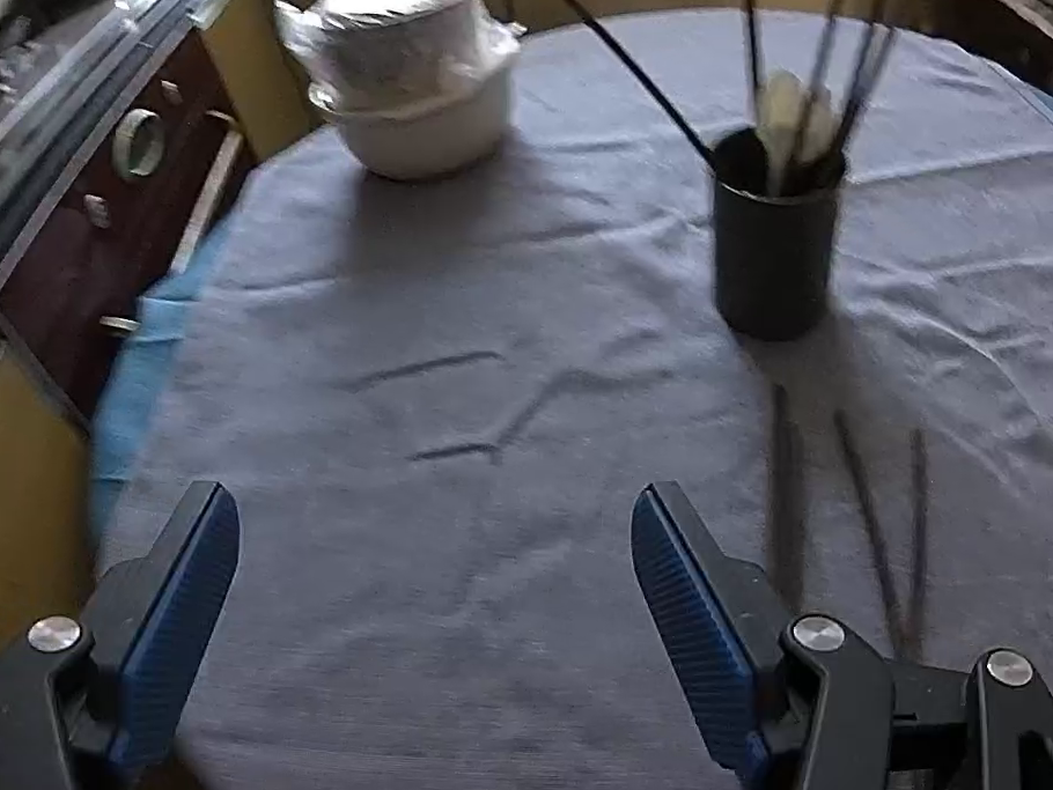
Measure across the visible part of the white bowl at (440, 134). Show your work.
Physical size ≈ 14.8 cm
Opposite edges: (343, 140), (511, 92)
Apparent size = √((511 - 343)² + (140 - 92)²) = 175 px
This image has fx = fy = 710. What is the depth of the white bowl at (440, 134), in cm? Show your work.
Distance = focal length × physical size / apparent size = 710 × 14.8 / 175 = 60.0 cm
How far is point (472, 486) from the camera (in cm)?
37.0
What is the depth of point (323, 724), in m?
0.290
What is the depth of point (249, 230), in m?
0.626
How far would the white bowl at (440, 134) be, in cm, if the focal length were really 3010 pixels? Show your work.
Distance = focal length × physical size / apparent size = 3010 × 14.8 / 175 = 254.6 cm
